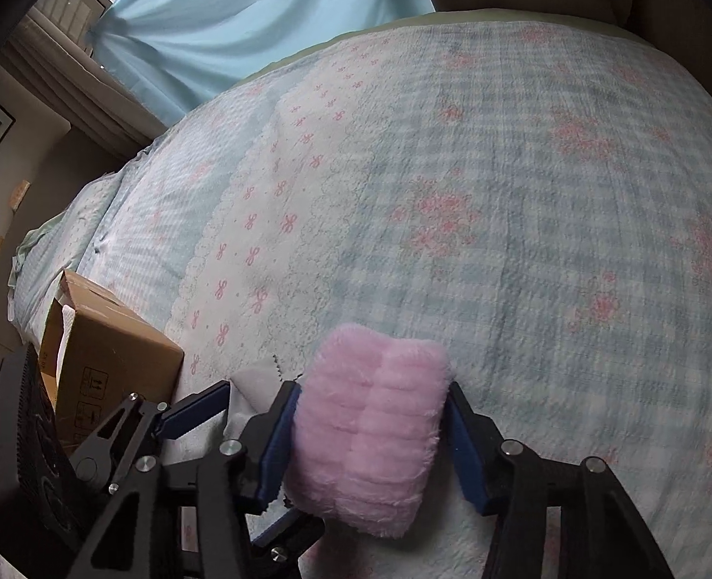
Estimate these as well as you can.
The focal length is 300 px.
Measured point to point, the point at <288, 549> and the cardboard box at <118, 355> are 175 mm apart.
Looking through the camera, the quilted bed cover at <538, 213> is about 130 mm away.
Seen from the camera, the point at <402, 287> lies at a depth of 149 mm.
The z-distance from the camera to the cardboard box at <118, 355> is 163 mm.
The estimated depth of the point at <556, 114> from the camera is 149 mm.
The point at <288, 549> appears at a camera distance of 82 mm.
